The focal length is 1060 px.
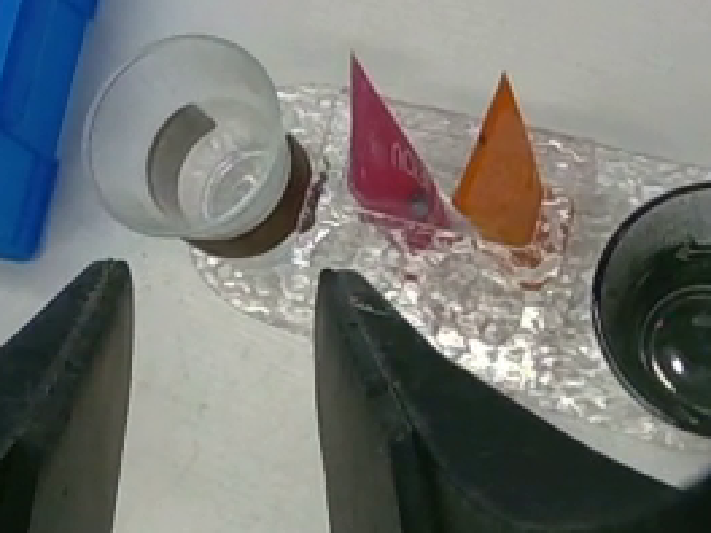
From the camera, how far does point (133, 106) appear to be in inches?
16.90

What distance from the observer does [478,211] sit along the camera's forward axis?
0.354 metres

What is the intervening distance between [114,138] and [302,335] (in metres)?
0.131

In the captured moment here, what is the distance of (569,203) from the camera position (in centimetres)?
48.0

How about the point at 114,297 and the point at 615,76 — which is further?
the point at 615,76

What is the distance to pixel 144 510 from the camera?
497 millimetres

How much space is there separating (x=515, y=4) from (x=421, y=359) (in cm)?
42.3

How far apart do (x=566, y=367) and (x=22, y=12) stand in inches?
11.41

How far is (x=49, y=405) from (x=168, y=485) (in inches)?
16.51

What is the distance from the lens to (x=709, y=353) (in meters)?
0.439

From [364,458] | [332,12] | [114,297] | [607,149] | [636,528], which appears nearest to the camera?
[636,528]

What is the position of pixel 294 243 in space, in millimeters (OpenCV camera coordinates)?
(-29, -11, 503)

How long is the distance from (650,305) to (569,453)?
36.4 cm

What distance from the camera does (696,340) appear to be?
0.441m

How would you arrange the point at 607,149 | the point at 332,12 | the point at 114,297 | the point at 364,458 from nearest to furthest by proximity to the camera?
the point at 364,458
the point at 114,297
the point at 607,149
the point at 332,12

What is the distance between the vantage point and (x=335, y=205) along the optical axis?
19.80 inches

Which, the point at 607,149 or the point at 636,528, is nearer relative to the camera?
the point at 636,528

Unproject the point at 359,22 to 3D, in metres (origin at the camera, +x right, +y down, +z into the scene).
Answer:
(0.002, -0.120, 0.518)

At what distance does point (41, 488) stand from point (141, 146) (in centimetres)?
37.4

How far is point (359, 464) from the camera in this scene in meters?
0.099

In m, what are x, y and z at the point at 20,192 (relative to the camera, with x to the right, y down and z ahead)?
(-0.165, -0.036, 0.508)

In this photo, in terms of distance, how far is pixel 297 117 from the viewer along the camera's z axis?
514mm
